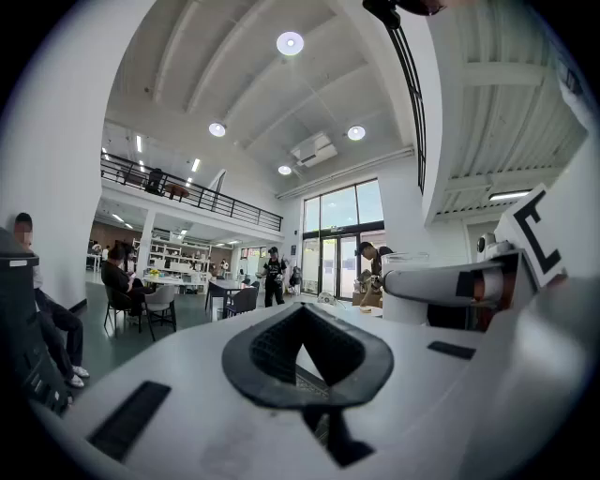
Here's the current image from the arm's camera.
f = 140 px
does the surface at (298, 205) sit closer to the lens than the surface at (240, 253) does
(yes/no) Yes
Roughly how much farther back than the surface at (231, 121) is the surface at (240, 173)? 1.48 m
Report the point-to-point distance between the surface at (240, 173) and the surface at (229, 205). 1.45 m
